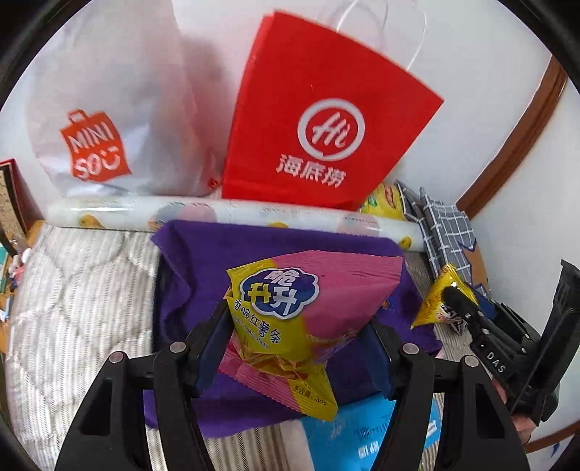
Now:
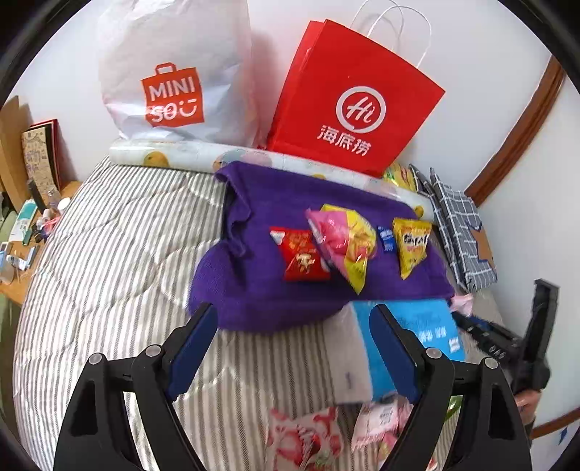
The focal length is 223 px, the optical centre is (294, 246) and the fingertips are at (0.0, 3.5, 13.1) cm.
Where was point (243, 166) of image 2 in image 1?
[181, 226]
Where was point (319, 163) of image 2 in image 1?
[279, 206]
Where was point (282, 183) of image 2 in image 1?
[231, 240]
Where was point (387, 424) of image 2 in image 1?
out of view
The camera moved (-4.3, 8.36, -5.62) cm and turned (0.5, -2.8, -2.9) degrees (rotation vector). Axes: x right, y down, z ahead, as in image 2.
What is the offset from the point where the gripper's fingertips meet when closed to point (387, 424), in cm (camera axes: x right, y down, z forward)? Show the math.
Same point in image 1: out of view, so can't triangulate
Depth ~ 14.6 cm
Right of the camera ~ 8.7 cm
Down from the camera ~ 16.7 cm
Offset = (right, down, depth) - fingertips = (8.7, 16.7, 14.6) - (0.0, 3.5, 13.1) = (8.7, 13.2, 1.5) cm
Between the fingers? no
